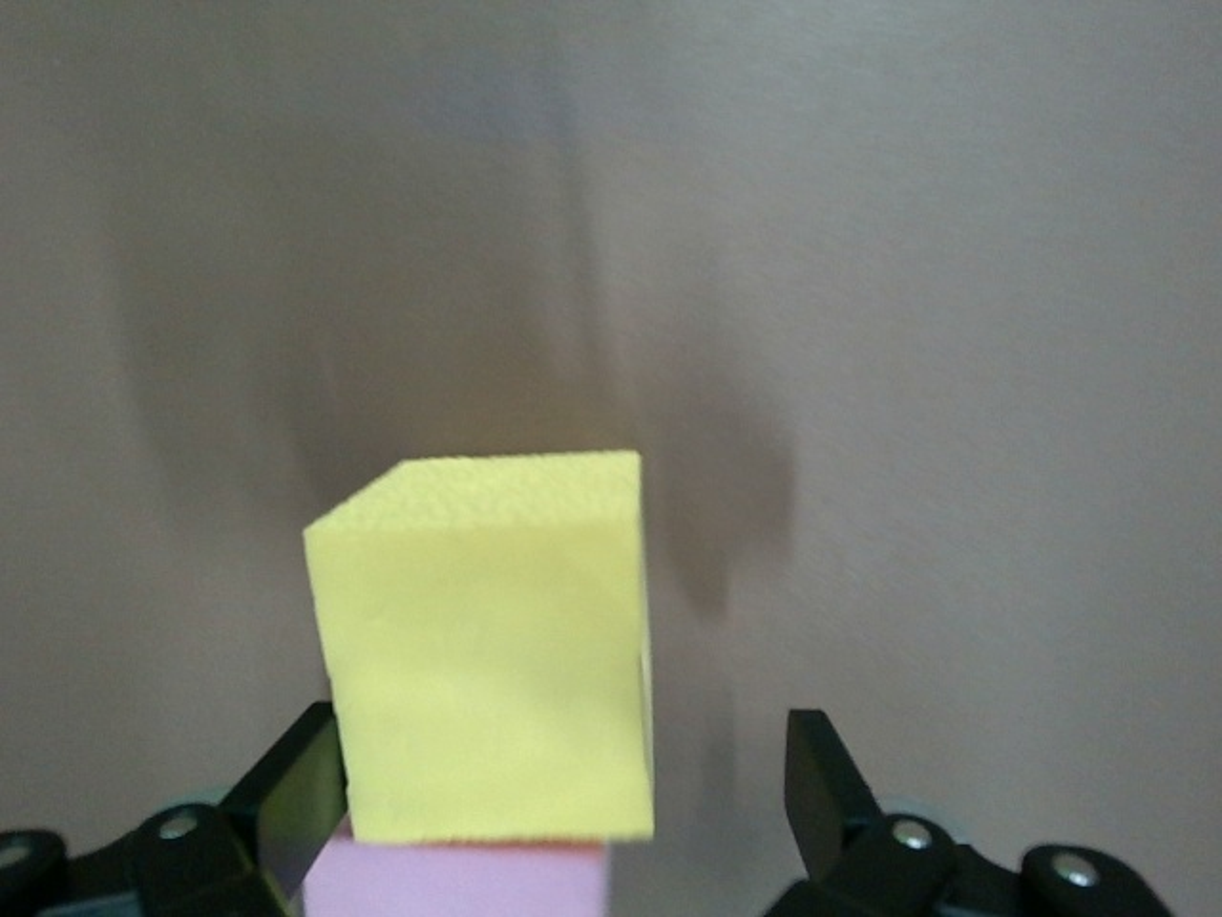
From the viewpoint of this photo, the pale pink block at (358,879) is 0.141 metres away.
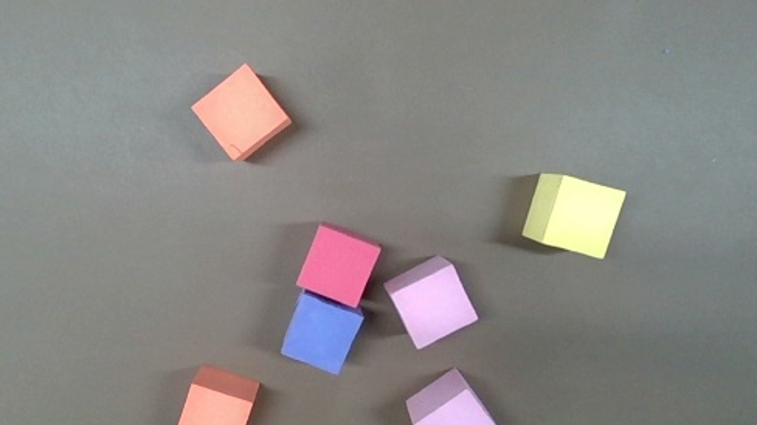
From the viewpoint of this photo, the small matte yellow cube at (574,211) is 0.539 metres away.
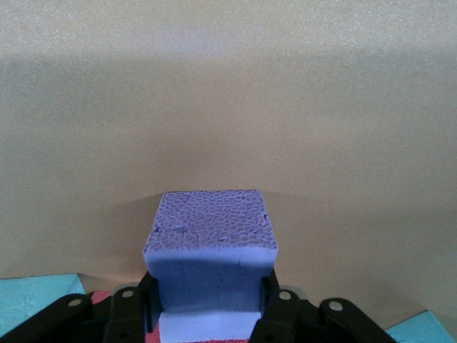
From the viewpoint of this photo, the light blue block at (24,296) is 0.185 metres away.
